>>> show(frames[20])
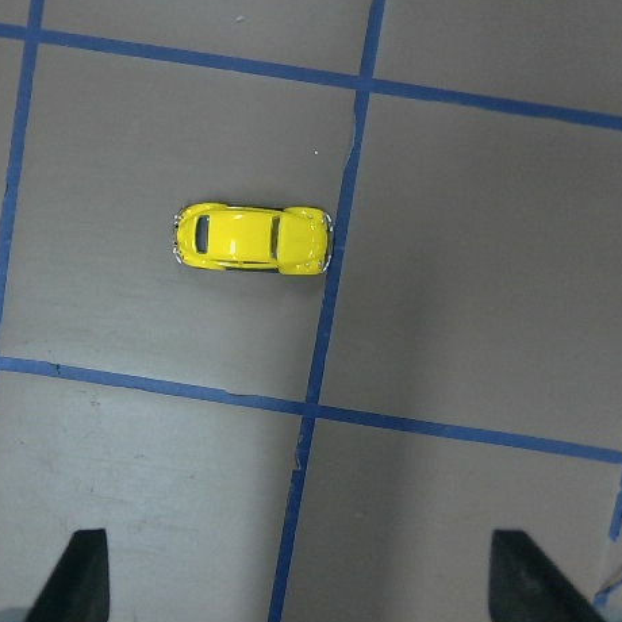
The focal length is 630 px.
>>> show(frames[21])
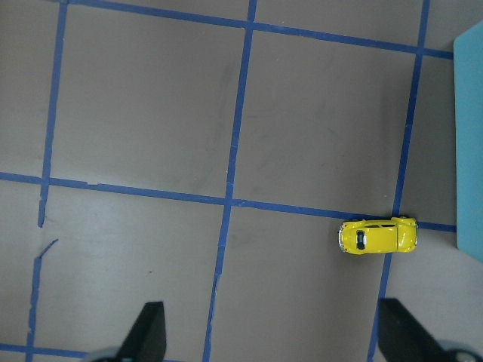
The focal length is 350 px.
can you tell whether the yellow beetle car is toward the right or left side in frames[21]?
Right.
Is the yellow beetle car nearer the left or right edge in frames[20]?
Left.
